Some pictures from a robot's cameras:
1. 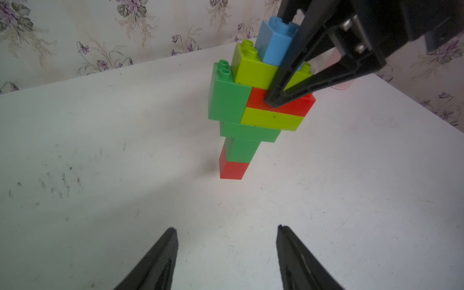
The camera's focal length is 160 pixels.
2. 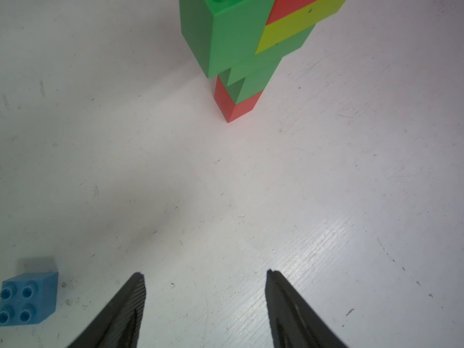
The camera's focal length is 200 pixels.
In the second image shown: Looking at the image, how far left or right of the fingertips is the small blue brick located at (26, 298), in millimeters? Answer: 142 to the left
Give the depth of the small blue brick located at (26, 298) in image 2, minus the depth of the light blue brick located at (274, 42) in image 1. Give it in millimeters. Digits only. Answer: 51
